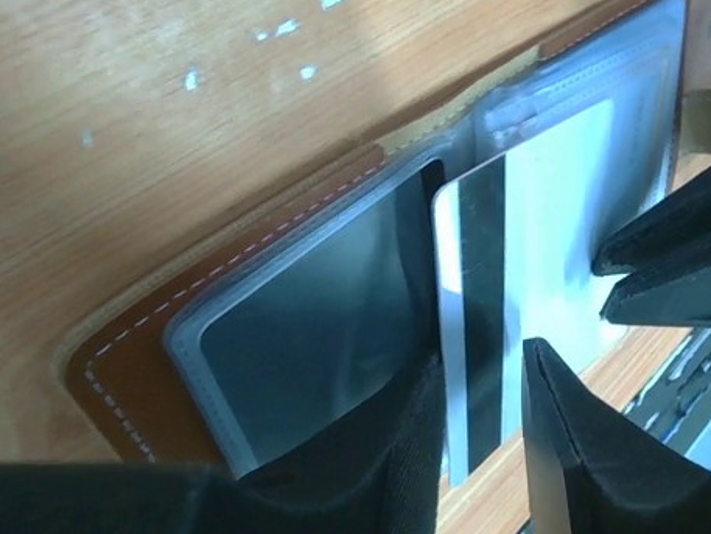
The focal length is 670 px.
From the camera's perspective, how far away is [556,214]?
147mm

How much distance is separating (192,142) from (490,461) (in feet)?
0.482

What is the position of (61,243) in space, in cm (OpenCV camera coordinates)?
(-3.6, -0.3, 9.3)

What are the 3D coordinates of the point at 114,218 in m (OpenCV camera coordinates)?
(-0.031, -0.006, 0.096)

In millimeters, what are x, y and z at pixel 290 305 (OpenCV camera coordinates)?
(-10, 6, 116)

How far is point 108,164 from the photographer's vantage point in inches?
3.64

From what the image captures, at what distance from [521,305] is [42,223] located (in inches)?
3.93

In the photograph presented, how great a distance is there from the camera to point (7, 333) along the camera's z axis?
94 mm

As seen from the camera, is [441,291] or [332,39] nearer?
[332,39]

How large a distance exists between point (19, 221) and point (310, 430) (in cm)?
6.4

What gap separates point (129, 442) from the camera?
11.1 cm

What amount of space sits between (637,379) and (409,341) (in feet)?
0.541

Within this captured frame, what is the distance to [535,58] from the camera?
0.134m

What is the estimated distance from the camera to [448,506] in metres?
0.200

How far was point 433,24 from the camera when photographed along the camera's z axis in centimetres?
11.4

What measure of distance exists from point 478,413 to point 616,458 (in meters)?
0.086

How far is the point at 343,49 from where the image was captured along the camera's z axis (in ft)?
0.347

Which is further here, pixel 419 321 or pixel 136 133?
pixel 419 321

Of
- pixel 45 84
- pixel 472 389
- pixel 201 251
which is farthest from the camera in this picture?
pixel 472 389

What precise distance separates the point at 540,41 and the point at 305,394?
8.4 cm

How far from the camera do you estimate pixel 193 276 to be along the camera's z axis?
10.8cm

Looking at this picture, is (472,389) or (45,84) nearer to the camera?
(45,84)

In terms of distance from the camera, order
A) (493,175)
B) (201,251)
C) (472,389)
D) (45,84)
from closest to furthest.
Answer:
(45,84)
(201,251)
(493,175)
(472,389)
